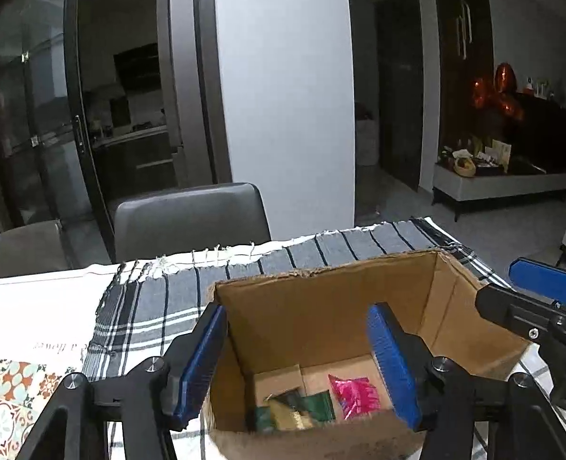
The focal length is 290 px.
In camera coordinates, the point at (210, 429) has a depth of thirteen centimetres.
The z-distance from the camera to the point at (483, 189) is one hundred ninety-eight centimetres.
From the look of it, the point at (145, 128) is three hundred two centimetres from the camera.
Seen from the camera, the point at (343, 208) lies further off than the point at (78, 298) by about one hundred two centimetres.
The point at (329, 40) sits one hundred nine centimetres from the camera.
Along the camera's viewing axis, the point at (98, 50) is two hundred forty-eight centimetres out.
